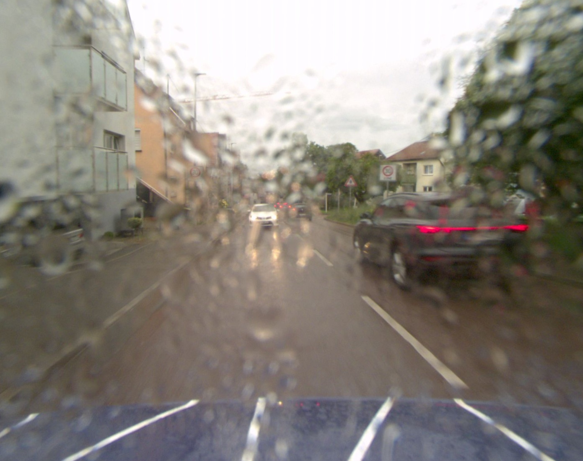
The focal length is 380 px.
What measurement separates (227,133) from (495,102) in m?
56.2

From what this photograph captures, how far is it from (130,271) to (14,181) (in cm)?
345

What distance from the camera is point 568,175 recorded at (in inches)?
418

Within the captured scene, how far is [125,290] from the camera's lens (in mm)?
6869

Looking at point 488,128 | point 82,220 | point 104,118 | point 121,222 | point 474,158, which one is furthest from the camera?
point 121,222

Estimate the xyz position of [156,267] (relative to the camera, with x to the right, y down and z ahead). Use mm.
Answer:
(-3463, 913, 9463)

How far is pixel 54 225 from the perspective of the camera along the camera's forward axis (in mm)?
11785

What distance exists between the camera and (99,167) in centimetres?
1052

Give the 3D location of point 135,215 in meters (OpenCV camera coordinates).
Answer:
(-6.20, -0.58, 14.47)

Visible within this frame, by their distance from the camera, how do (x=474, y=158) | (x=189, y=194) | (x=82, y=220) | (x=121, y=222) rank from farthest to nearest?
(x=189, y=194)
(x=121, y=222)
(x=82, y=220)
(x=474, y=158)

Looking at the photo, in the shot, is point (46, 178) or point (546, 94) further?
point (46, 178)

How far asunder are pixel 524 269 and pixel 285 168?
6462cm

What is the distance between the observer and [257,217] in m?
21.8

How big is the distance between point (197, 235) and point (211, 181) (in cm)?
1783

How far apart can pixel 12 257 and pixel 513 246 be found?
34.9 ft

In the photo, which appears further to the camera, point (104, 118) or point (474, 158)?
point (104, 118)

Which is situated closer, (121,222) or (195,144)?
(121,222)

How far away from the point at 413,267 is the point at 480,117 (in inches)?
172

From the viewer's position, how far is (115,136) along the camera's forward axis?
14.8 meters

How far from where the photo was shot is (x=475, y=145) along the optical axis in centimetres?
906

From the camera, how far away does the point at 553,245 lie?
190 inches

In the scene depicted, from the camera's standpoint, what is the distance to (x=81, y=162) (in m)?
10.0

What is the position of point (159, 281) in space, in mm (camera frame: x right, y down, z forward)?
(-2768, 1027, 7718)
